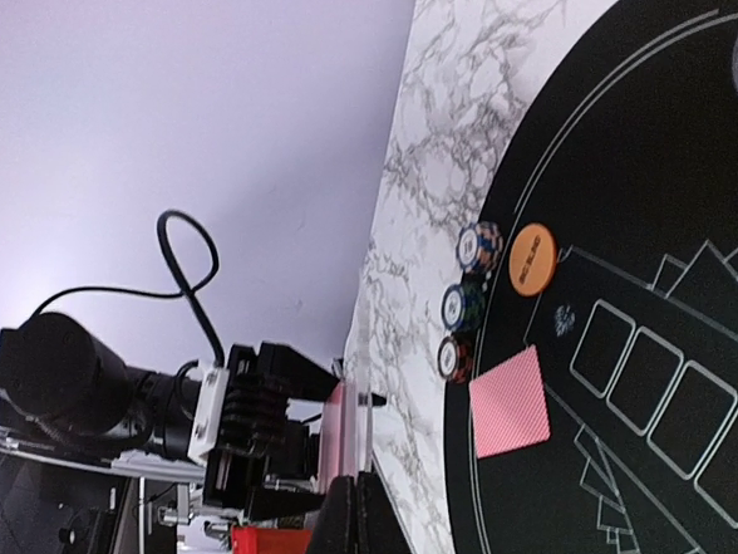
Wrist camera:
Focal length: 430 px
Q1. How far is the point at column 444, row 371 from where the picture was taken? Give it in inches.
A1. About 14.2 in from the camera.

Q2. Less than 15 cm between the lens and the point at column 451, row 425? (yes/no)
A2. no

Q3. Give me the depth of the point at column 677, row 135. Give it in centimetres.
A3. Somewhere near 17.4 cm.

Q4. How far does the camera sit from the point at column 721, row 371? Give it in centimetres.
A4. I'd estimate 14.2 cm.

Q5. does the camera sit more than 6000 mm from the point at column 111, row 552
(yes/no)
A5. no

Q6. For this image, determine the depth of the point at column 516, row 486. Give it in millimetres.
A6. The point at column 516, row 486 sits about 263 mm away.

